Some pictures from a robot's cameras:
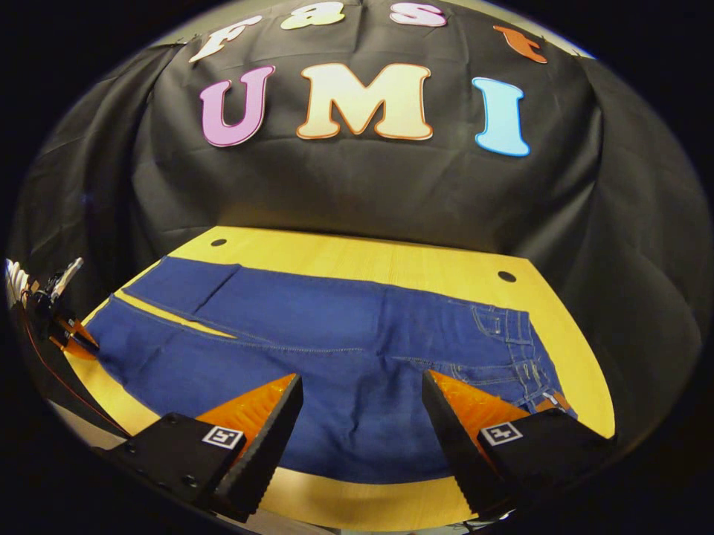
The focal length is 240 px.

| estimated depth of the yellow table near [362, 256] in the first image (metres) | 0.559 |
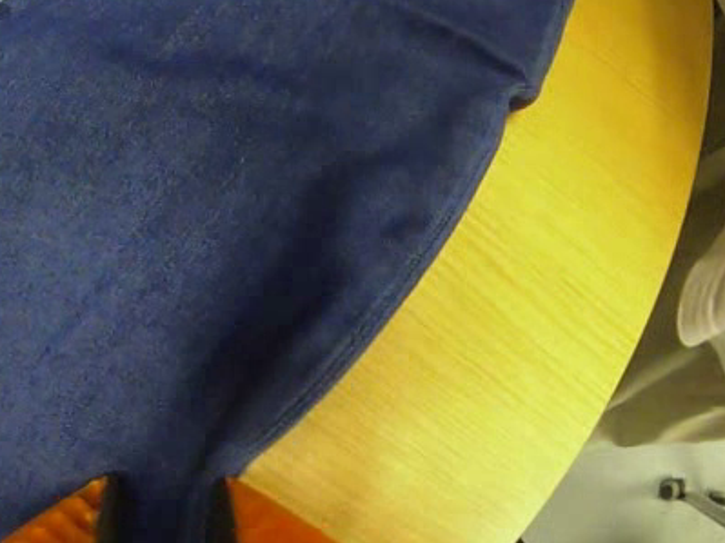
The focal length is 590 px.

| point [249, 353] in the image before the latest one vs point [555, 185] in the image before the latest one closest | point [249, 353] in the image before the latest one |
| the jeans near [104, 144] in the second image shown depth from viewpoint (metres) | 0.149 |
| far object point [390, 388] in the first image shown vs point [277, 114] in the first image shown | point [277, 114] in the first image shown |
